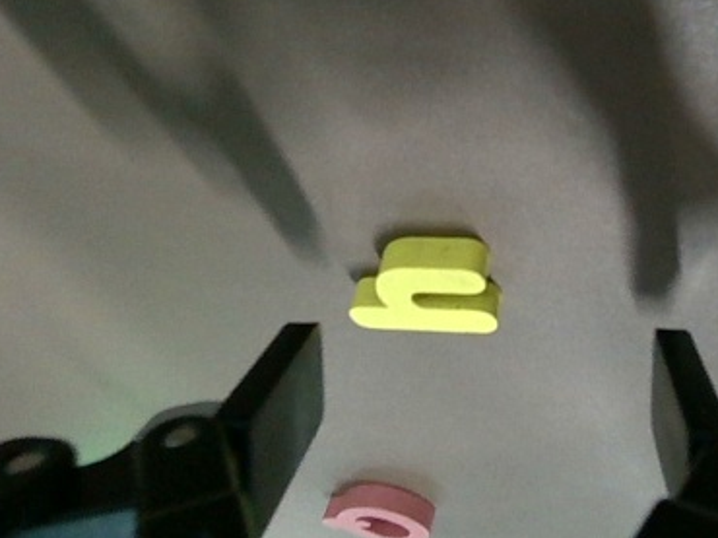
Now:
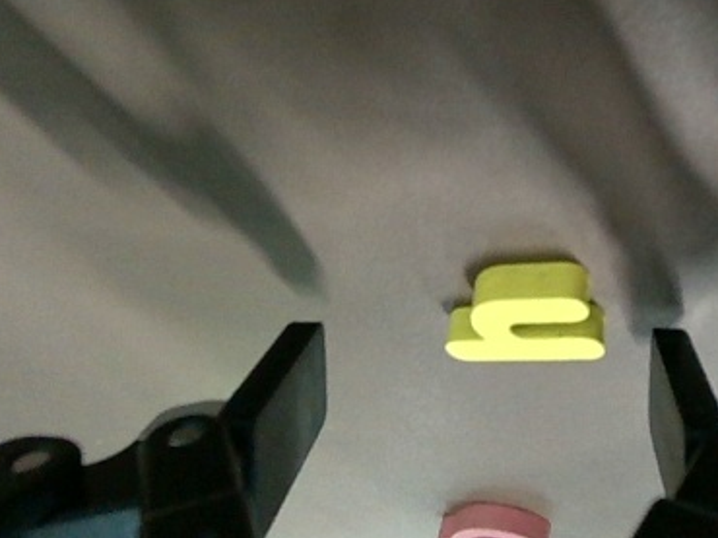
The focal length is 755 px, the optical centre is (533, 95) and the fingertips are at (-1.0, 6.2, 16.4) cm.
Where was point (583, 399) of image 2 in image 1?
[473, 373]
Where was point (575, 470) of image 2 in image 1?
[461, 449]
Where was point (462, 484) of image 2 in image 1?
[352, 461]
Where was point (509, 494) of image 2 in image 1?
[396, 473]
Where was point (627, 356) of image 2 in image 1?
[521, 333]
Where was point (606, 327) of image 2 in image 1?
[501, 303]
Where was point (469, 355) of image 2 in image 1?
[371, 322]
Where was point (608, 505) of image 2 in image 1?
[492, 488]
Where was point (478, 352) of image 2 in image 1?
[379, 320]
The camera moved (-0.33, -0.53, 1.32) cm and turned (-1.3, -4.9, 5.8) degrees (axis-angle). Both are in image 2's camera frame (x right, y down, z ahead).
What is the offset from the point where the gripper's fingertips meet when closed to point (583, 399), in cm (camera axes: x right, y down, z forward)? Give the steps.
Match in image 1: (473, 373)
Lens distortion: small
Corrected for the turn = (473, 373) rotated by (1.3, 4.9, -5.8) degrees = (565, 355)
Parallax in y = 355 - 399 = -44 px
Pixels from centre = 355 - 95 = 260 px
Depth = (focal length × move down - pixels from centre × move ahead) / parallax = (755 × (-0.53) - 260 × 1.32) / (-44) = (-400.15 - 343.2) / (-44) = -743.35 / (-44) = 16.9 cm
Right of the camera = (x - centre x) × depth / focal length = (583 - 533) × 16.9 / 755 = 1.1 cm
Down from the camera = (y - centre y) × depth / focal length = (399 - 95) × 16.9 / 755 = 6.8 cm
From the fingertips = (right, down, depth) - fingertips = (1.1, 6.8, 16.9) - (-1.0, 6.2, 16.4) = (2.1, 0.6, 0.5) cm
Between the fingers? maybe
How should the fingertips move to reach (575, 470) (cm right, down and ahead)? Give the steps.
Match in image 1: (461, 449)
Lens distortion: small
Corrected for the turn = (461, 449) rotated by (1.3, 4.9, -5.8) degrees = (561, 430)
Parallax in y = 430 - 470 = -40 px
Pixels from centre = 430 - 95 = 335 px
Depth = (focal length × move down - pixels from centre × move ahead) / parallax = (755 × (-0.53) - 335 × 1.32) / (-40) = (-400.15 - 442.2) / (-40) = -842.35 / (-40) = 21.1 cm
Right of the camera = (x - centre x) × depth / focal length = (575 - 533) × 21.1 / 755 = 1.2 cm
Down from the camera = (y - centre y) × depth / focal length = (470 - 95) × 21.1 / 755 = 10.5 cm
From the fingertips = (right, down, depth) - fingertips = (1.2, 10.5, 21.1) - (-1.0, 6.2, 16.4) = (2.2, 4.3, 4.7) cm
Between the fingers? no
